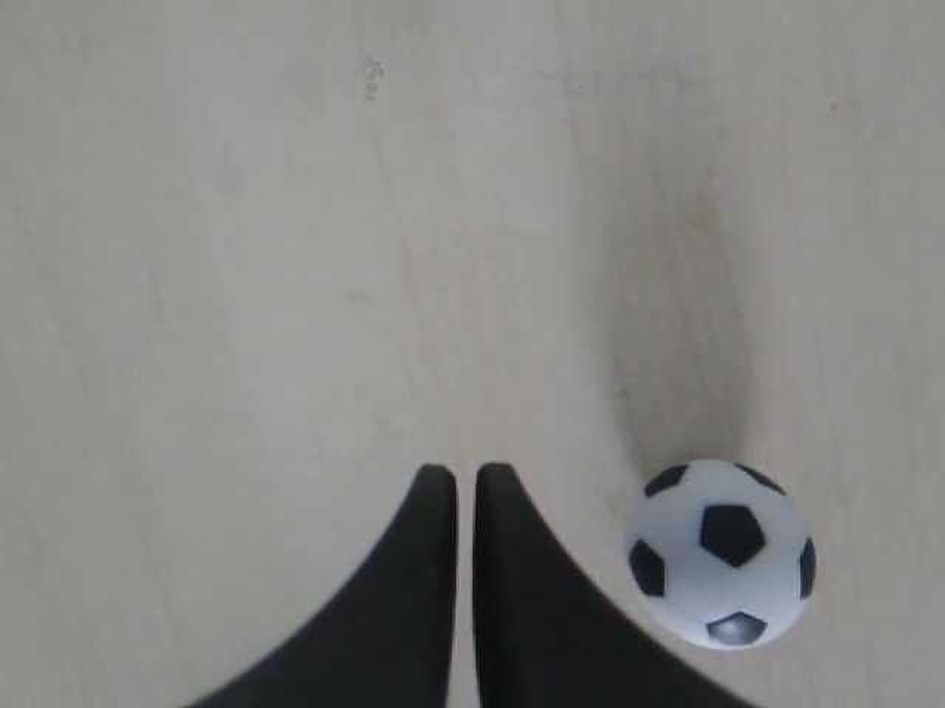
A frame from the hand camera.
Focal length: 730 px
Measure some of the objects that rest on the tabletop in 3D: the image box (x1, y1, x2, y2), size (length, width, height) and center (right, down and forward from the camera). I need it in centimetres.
1. black and white ball: [628, 460, 817, 650], [3.1, 2.9, 3.4], [4.6, 3.5, 14.5] cm

